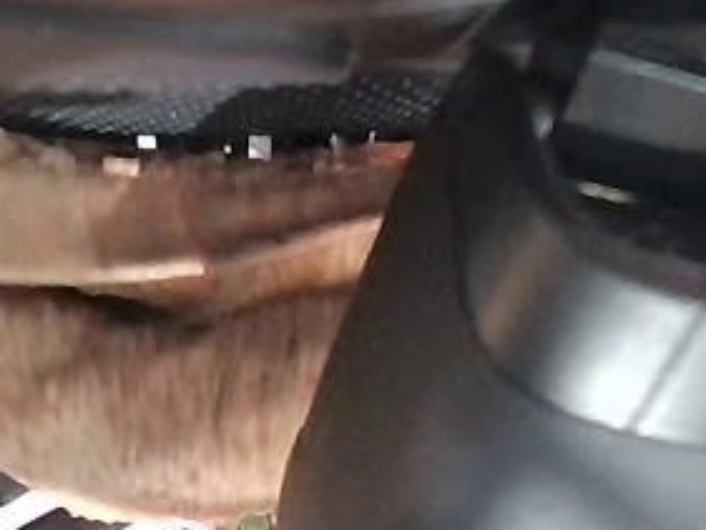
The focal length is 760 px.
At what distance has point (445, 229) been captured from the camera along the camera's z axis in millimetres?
62

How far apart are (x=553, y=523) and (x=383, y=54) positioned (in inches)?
1.58

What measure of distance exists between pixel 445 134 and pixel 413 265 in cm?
1.1

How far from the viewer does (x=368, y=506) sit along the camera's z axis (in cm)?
7.0

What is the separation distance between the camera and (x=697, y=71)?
0.186 feet

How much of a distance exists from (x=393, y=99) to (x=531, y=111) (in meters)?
0.021

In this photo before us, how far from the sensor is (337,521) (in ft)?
0.240

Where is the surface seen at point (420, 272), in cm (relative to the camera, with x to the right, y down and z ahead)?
(0.5, 0.1, 6.4)

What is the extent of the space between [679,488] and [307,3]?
4.6 centimetres

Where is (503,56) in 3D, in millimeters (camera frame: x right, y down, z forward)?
(11, -16, 61)

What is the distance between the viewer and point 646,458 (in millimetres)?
59

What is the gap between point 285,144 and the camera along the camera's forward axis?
82 millimetres

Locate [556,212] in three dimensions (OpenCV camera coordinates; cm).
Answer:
(1.4, -0.3, 5.5)

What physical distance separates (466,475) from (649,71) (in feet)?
0.108

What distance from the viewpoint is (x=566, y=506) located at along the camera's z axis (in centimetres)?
6.2

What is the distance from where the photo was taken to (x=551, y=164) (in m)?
0.057

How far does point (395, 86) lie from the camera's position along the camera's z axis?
0.073 meters
